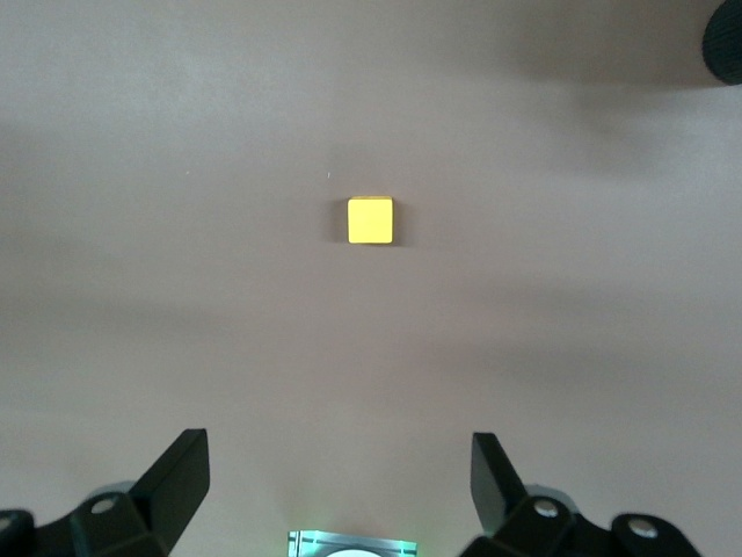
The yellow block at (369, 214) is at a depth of 48.8 centimetres.
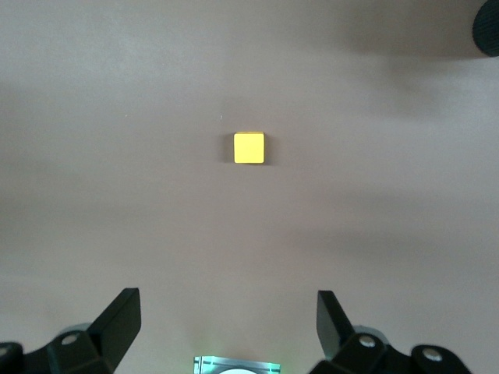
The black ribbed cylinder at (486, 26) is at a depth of 47.0 centimetres.
